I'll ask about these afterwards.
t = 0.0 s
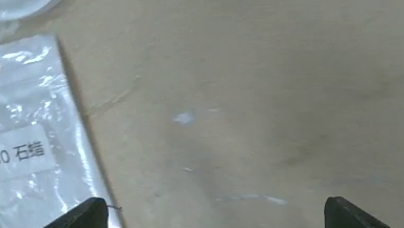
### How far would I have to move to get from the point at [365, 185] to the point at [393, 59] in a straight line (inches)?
Around 2.1 inches.

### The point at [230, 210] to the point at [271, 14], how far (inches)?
Around 3.4 inches.

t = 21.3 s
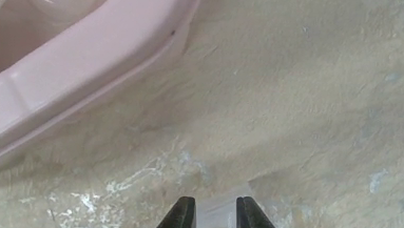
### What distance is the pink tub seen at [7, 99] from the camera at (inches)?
Around 3.8 inches.

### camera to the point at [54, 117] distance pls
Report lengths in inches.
Around 4.0 inches.

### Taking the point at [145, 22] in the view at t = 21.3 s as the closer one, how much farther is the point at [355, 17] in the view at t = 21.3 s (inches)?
Around 5.3 inches.

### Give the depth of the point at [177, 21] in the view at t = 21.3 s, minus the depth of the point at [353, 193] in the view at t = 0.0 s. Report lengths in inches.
-3.8 inches.

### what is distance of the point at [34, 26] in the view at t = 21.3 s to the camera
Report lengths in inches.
Around 9.7 inches.

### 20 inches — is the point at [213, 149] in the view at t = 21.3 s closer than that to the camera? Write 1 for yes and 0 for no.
1

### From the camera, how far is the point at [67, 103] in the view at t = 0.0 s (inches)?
Around 7.7 inches.

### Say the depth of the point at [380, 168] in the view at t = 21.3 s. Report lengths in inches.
Around 8.8 inches.

